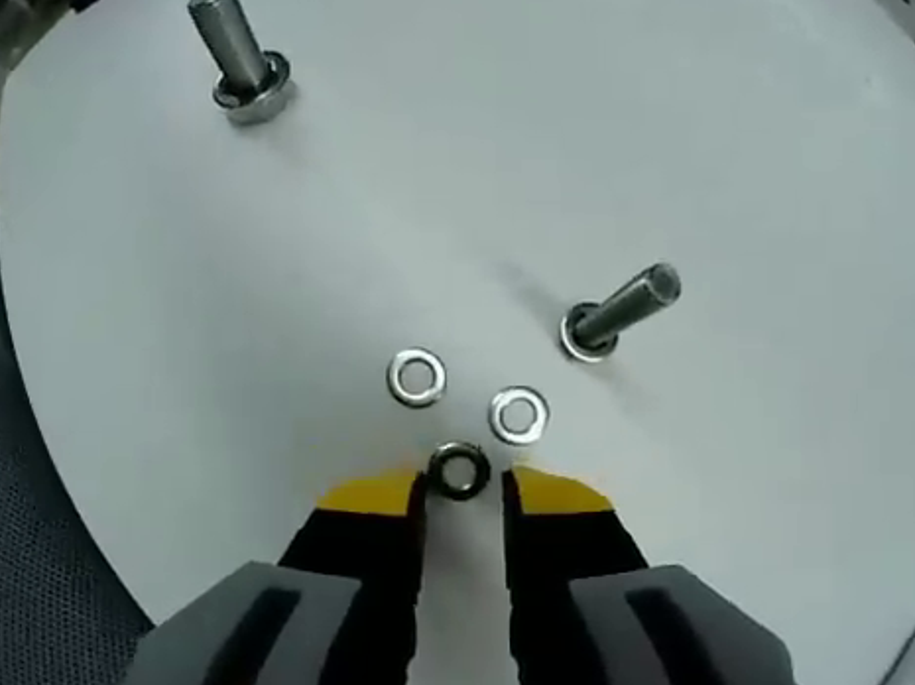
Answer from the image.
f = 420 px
Does the small metal washer at (412,398) measure wider than 2 inches across?
no
